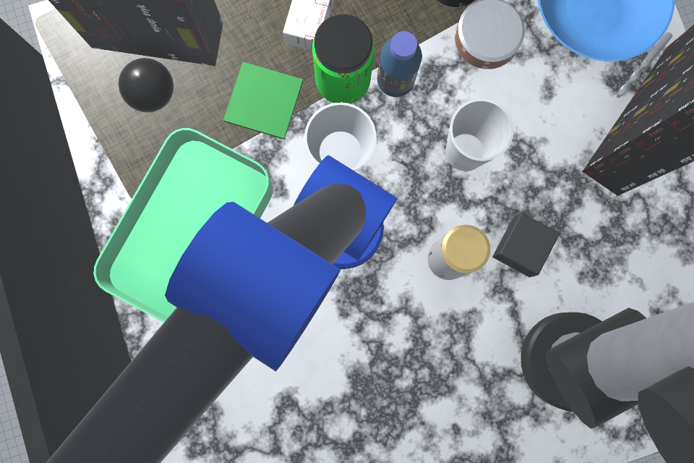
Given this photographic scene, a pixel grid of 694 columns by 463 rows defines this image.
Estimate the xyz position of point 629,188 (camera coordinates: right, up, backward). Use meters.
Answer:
(0.346, 0.053, -0.869)

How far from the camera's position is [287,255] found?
432 mm

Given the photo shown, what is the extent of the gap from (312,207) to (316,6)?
0.424 metres

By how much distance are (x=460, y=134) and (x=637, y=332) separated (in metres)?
0.401

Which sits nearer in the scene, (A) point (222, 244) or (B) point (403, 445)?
(A) point (222, 244)

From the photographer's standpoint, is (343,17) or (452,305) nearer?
(343,17)

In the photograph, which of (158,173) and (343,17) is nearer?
(343,17)

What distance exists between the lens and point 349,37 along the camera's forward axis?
800 mm

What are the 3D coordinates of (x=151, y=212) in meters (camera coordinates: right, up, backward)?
(-0.247, 0.024, -0.898)

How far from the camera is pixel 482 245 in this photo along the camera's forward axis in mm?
767

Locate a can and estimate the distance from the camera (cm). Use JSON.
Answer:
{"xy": [459, 252], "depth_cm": 76.6}

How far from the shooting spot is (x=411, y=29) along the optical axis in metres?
0.935

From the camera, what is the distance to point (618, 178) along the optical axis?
863 millimetres

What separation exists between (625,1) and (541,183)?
0.272 meters

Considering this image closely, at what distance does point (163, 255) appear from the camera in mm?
892

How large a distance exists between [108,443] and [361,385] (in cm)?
46.9

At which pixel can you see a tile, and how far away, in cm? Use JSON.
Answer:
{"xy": [263, 100], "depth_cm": 91.4}

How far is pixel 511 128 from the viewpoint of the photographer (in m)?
0.811

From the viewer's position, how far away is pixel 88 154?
0.913 metres
